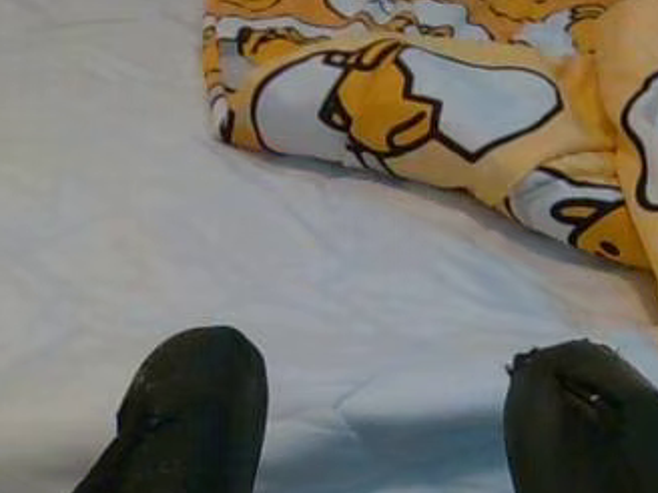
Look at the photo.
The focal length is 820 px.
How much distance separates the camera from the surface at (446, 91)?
It's roughly 51.8 cm from the lens.
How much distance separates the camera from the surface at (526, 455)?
It's roughly 9.4 cm from the lens.
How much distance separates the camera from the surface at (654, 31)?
It's roughly 57.6 cm from the lens.
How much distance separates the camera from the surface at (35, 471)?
It's roughly 34.3 cm from the lens.
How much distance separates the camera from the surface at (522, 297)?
It's roughly 45.1 cm from the lens.
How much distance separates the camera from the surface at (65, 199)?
It's roughly 52.1 cm from the lens.
